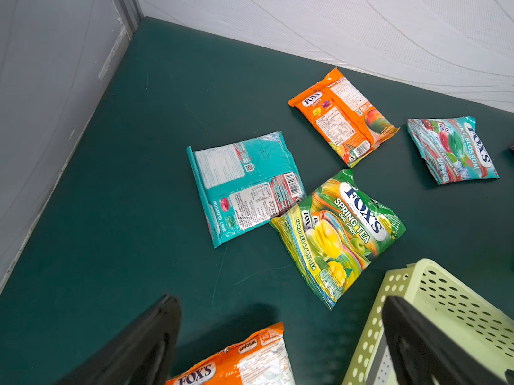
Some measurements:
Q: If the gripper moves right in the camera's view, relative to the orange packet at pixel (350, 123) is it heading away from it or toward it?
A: toward it
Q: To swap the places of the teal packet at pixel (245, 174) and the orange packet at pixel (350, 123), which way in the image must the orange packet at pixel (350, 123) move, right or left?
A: left
